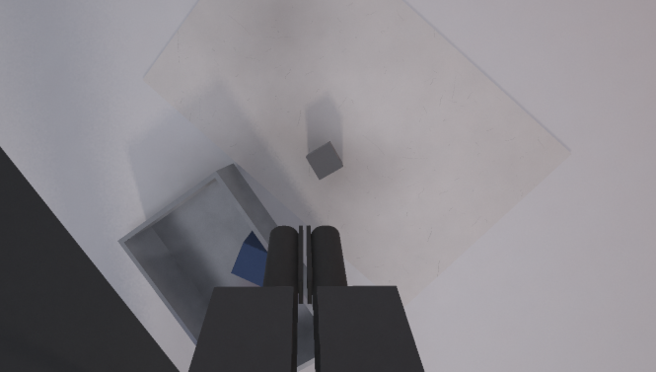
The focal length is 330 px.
By my estimate, the bin located at (207,251) is 0.386 metres from the camera.
The spot at (60,332) is at a depth of 1.311 metres.
The distance between the lens and the spot at (97,278) is 1.252 metres.
The camera sees the cube located at (324,160) at a depth of 0.332 metres.
The picture puts the spot at (607,64) at a depth of 0.335 metres.
The spot at (159,309) lies at roughly 0.408 metres from the camera.
From the lens, the spot at (276,61) is about 0.339 metres away.
The depth of the spot at (474,22) is 0.329 metres.
